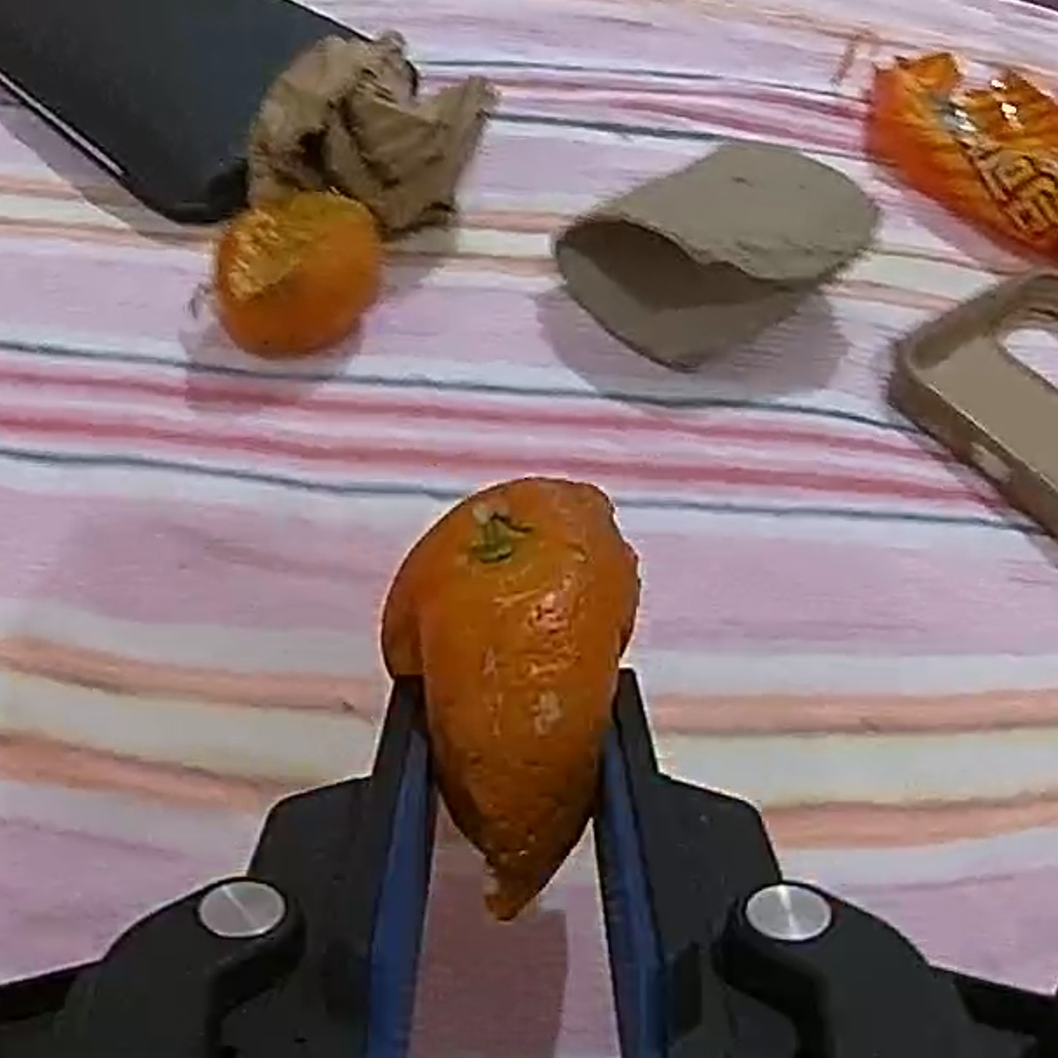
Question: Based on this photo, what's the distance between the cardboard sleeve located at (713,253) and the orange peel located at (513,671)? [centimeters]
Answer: 11.9 centimeters

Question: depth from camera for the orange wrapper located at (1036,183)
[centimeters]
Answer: 24.3 centimeters

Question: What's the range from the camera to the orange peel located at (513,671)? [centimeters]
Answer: 10.5 centimeters

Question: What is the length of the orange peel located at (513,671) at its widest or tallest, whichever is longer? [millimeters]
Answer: 41 millimeters

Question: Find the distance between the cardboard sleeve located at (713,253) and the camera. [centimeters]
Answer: 20.1 centimeters

